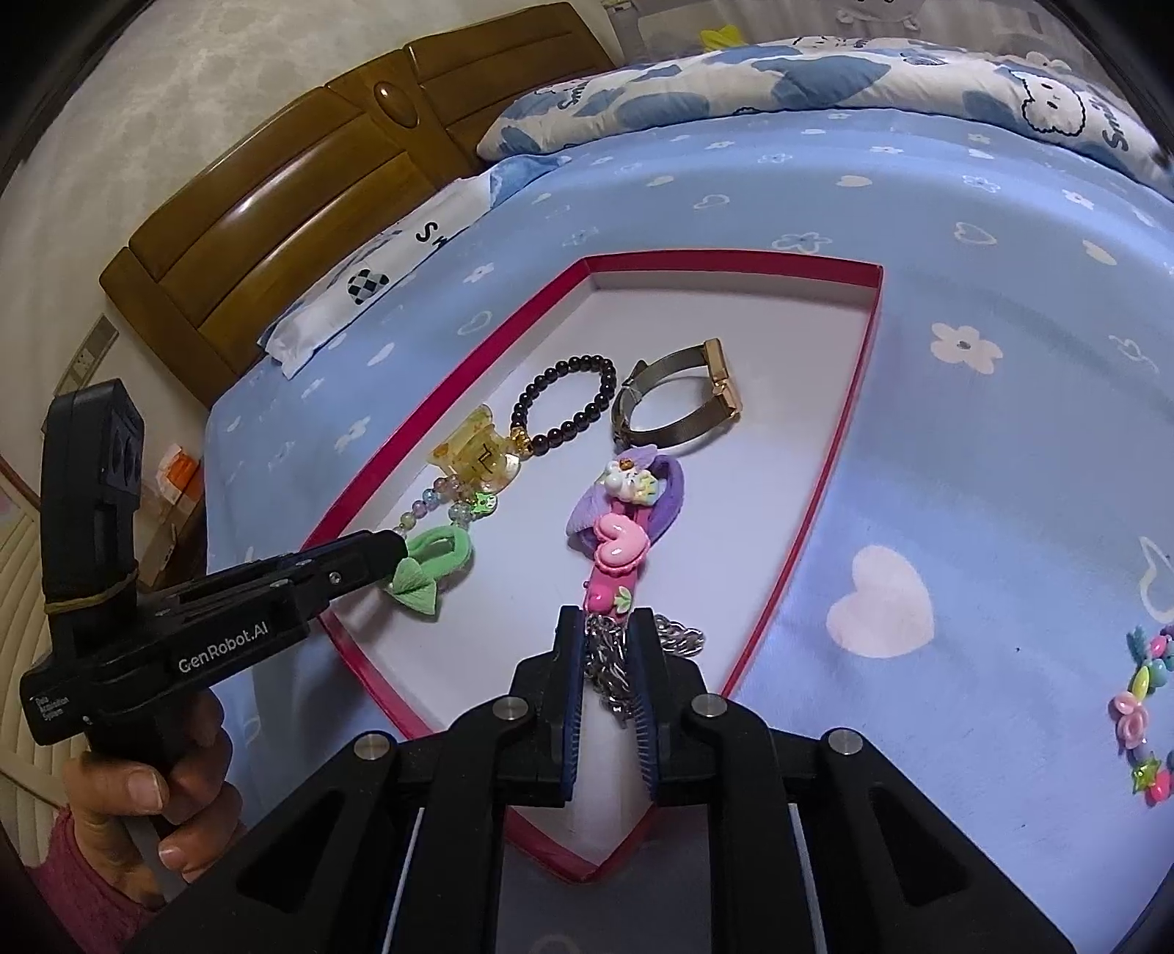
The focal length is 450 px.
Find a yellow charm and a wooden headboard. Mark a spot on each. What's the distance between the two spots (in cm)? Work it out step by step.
Yellow charm: at (483, 459), depth ~ 21.1 cm
Wooden headboard: at (320, 180), depth ~ 75.3 cm
Difference in the image plane ~ 101.1 cm
Depth difference = 75.3 - 21.1 = 54.2 cm
Total distance = sqrt(difference in the image plane**2 + depth difference**2) = sqrt(101.1**2 + 54.2**2) = 114.7 cm
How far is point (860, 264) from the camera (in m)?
0.19
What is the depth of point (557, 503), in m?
0.20
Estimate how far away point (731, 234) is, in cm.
30.1
